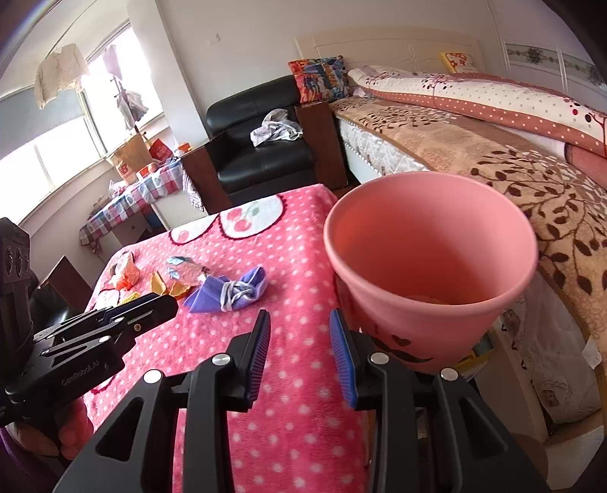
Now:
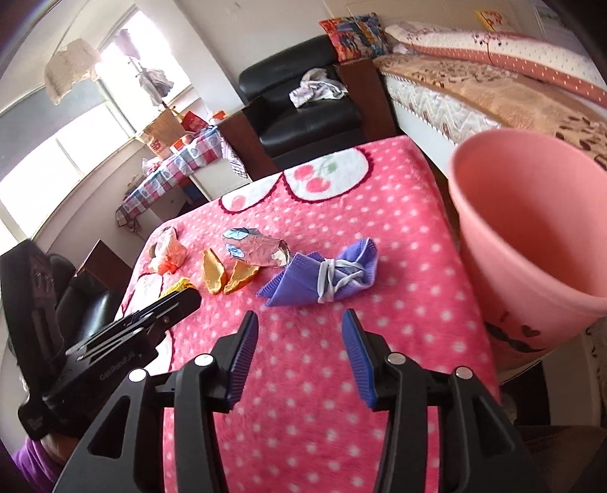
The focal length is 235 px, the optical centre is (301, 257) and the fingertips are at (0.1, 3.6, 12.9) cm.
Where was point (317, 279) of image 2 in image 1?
[220, 293]
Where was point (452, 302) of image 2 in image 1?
[309, 311]
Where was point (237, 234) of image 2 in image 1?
[175, 261]
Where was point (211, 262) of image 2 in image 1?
[157, 282]
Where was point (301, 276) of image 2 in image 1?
[211, 291]
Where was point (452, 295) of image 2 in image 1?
[311, 306]
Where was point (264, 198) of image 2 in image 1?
[203, 234]
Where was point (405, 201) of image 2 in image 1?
[298, 239]
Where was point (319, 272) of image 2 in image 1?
[222, 288]
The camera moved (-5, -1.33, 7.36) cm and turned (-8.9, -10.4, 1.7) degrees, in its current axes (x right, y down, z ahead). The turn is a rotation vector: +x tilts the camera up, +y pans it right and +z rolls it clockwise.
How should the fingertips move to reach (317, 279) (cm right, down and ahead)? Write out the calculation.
Match in image 1: (220, 293)
Lens distortion: too large to triangulate
Depth ≈ 16.6 cm
Right of the camera = (x − centre x) × depth ÷ focal length = (317 − 301) × 16.6 ÷ 235 = 1.1 cm
Down from the camera = (y − centre y) × depth ÷ focal length = (279 − 257) × 16.6 ÷ 235 = 1.6 cm
From the fingertips = (right, down, depth) − fingertips = (1.1, 1.6, 16.6) − (0.1, 3.6, 12.9) = (1.0, -2.0, 3.7) cm
Would the fingertips close on that exact spot? no
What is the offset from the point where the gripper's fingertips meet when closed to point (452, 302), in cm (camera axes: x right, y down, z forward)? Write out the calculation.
Match in image 1: (309, 311)
Lens distortion: too large to triangulate
Depth ≈ 12.2 cm
Right of the camera ≈ 9.4 cm
Down from the camera ≈ 2.8 cm
From the fingertips = (right, down, depth) − fingertips = (9.4, 2.8, 12.2) − (0.1, 3.6, 12.9) = (9.3, -0.8, -0.7) cm
Would the fingertips close on that exact spot? no
